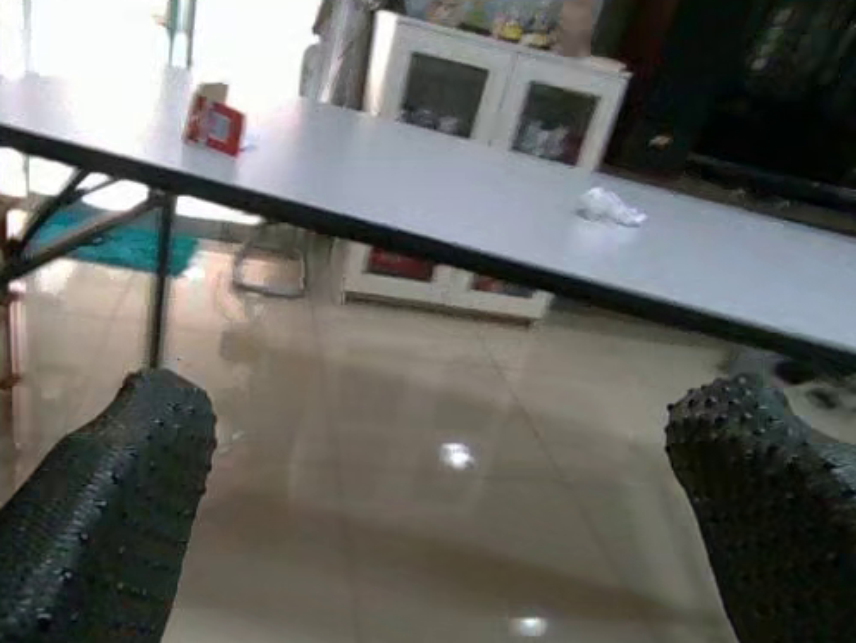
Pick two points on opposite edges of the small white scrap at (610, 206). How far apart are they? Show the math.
True size ≈ 9.5 cm
Opposite edges: (579, 200), (645, 213)
Apparent size = √((645 - 579)² + (213 - 200)²) = 67 px
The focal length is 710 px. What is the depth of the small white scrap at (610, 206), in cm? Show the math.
Distance = focal length · true size / apparent size = 710 · 9.5 / 67 = 100.7 cm
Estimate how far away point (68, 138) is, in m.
0.755
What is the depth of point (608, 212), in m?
0.938
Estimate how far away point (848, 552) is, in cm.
6.9
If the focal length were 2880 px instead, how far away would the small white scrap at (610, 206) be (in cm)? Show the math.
Distance = focal length · true size / apparent size = 2880 · 9.5 / 67 = 408.4 cm
